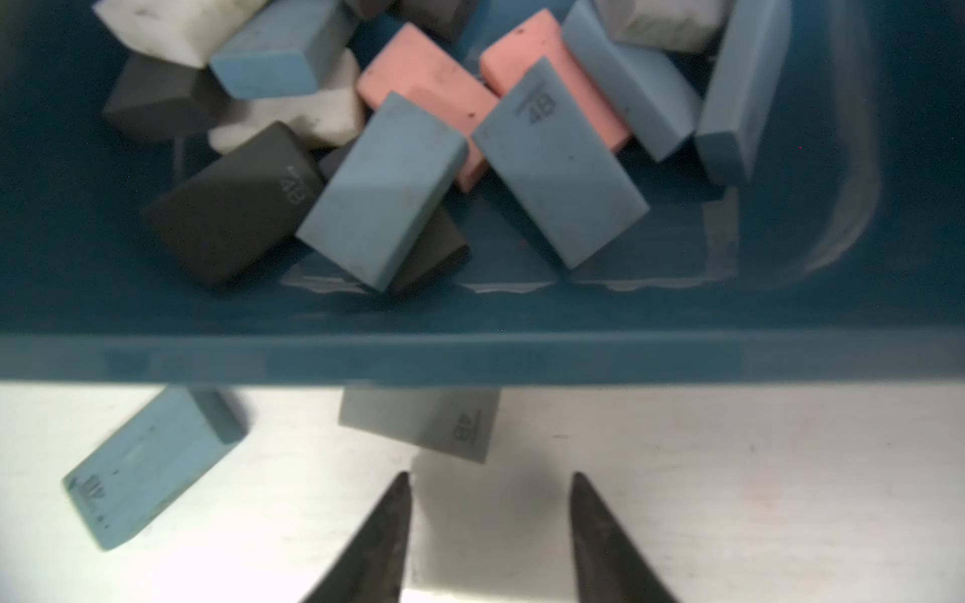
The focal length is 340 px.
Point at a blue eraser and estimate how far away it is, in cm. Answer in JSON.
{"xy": [548, 154], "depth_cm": 8.4}
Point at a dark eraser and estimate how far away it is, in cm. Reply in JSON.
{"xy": [239, 208], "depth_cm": 9.3}
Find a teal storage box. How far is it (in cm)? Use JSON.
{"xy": [856, 143], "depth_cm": 9.7}
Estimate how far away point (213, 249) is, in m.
0.095
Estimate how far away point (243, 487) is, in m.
0.104
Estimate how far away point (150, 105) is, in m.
0.086
